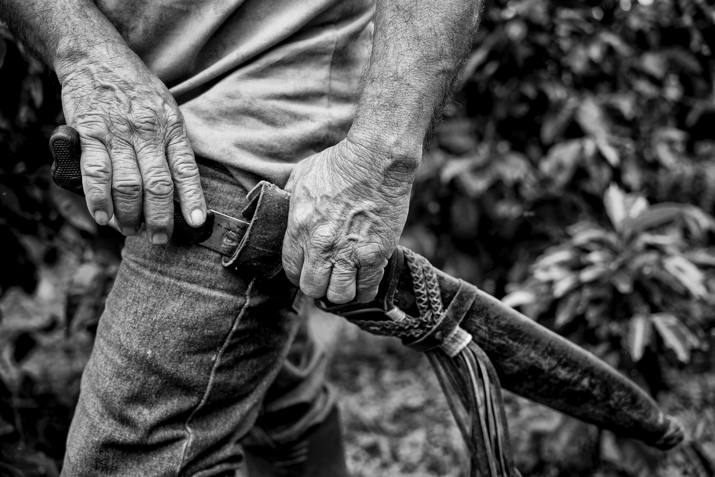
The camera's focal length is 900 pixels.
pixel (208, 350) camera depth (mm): 786
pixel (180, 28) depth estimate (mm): 804
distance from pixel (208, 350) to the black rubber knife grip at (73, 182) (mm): 183
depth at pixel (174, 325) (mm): 771
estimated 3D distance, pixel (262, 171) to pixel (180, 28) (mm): 150
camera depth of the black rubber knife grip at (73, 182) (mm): 744
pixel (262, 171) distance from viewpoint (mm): 791
